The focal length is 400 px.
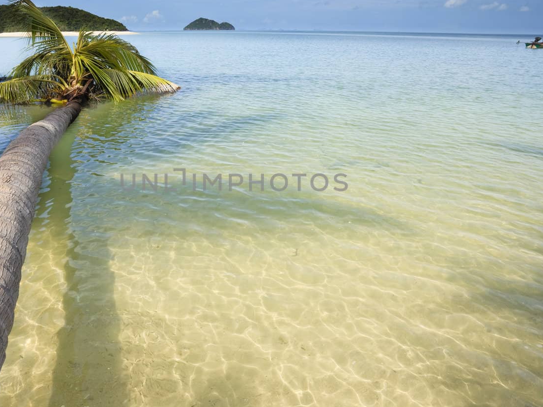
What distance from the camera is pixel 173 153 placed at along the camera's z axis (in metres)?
9.43

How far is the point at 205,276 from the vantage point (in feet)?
16.0

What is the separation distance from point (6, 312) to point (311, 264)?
3.39 metres

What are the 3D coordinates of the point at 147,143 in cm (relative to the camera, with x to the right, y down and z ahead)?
(-330, -158, 1016)

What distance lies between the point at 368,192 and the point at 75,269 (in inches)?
200

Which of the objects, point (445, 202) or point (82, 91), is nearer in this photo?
point (445, 202)

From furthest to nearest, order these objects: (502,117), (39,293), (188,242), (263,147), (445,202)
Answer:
(502,117) > (263,147) > (445,202) > (188,242) > (39,293)

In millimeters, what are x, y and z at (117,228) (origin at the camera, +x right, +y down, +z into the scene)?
(-2331, 382, 5808)

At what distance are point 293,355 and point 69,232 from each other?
12.3ft

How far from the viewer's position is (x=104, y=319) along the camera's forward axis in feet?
13.2

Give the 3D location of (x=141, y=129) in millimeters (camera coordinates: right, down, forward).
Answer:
(-3981, -2249, 11620)

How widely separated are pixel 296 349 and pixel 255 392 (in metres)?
0.63

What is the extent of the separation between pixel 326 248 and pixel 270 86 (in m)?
16.3

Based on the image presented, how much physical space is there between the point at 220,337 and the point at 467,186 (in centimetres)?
593

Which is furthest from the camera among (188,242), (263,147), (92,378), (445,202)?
(263,147)

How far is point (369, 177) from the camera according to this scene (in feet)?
26.9

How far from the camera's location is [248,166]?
8.58 meters

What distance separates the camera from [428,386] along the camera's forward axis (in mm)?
3597

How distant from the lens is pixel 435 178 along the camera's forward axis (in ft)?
27.0

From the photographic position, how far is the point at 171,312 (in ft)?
13.9

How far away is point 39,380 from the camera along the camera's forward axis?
10.8 feet

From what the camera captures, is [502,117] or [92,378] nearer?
[92,378]
